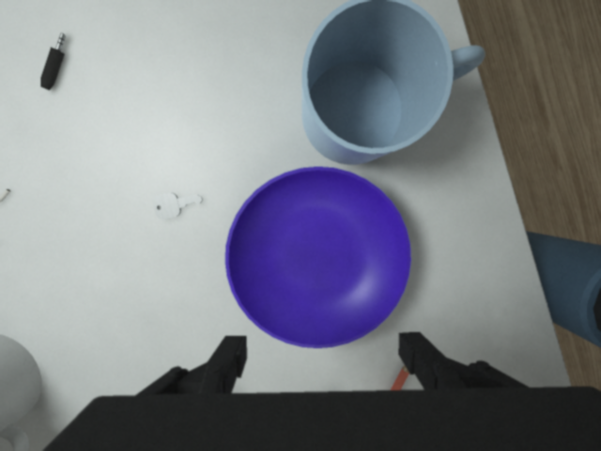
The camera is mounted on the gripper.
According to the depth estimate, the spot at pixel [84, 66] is 0.24 m from the camera.
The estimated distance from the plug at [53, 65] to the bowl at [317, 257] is 0.27 m.
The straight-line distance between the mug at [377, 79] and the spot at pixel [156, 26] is 0.19 m.
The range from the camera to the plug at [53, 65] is 0.24 m.
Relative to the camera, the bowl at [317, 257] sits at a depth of 0.26 m.
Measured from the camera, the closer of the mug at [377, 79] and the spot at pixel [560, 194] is the mug at [377, 79].
